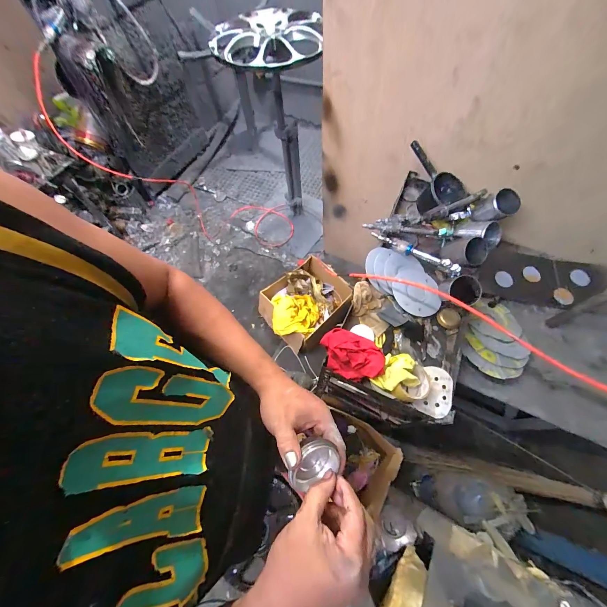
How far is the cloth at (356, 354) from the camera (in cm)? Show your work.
Edges: (320, 342), (383, 370)
Real size ≈ 17.1 cm
Apparent size = √((383 - 320)² + (370 - 342)²) = 69 px
Focal length ≈ 260 px
Distance from the camera = focal length · real size / apparent size = 260 · 17.1 / 69 = 64.4 cm
